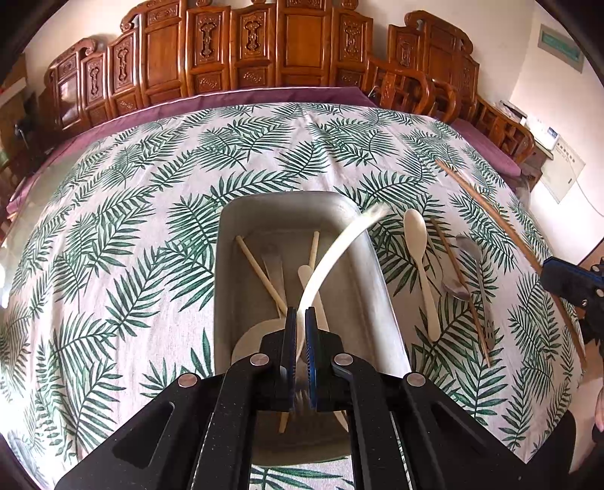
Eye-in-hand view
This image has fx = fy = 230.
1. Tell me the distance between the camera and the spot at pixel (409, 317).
~0.203 metres.
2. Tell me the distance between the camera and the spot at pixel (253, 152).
~0.336 metres.
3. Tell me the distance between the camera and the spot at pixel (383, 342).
~0.165 metres.
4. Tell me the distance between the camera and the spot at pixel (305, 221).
~0.235 metres.
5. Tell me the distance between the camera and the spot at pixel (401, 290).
~0.220 metres.
